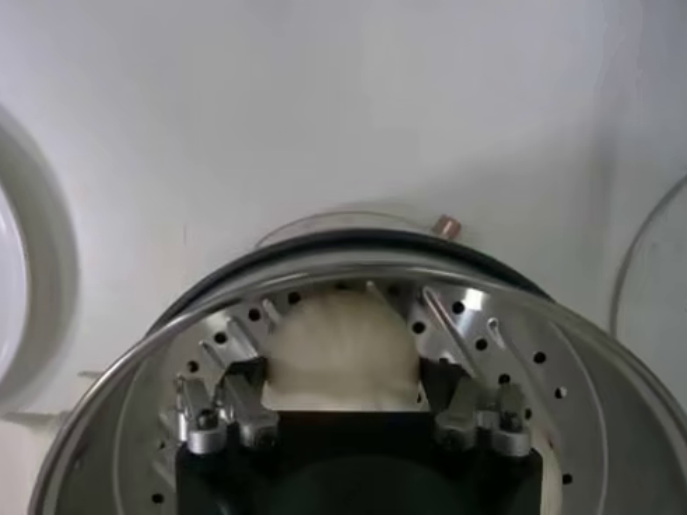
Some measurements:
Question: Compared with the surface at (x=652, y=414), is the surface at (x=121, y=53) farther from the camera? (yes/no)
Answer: yes

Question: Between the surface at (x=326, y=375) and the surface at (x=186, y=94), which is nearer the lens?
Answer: surface at (x=326, y=375)

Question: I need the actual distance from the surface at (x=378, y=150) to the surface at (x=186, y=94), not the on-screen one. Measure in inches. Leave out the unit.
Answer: 6.2

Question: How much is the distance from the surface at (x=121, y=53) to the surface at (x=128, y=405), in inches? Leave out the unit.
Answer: 10.4

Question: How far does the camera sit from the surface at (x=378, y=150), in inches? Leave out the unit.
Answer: 14.6

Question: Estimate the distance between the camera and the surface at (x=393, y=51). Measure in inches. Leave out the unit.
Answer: 14.0

